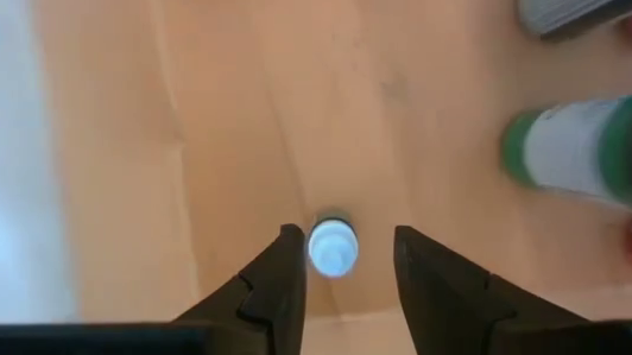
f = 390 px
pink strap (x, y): No pink strap in this image.
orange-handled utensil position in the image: Not in the image.
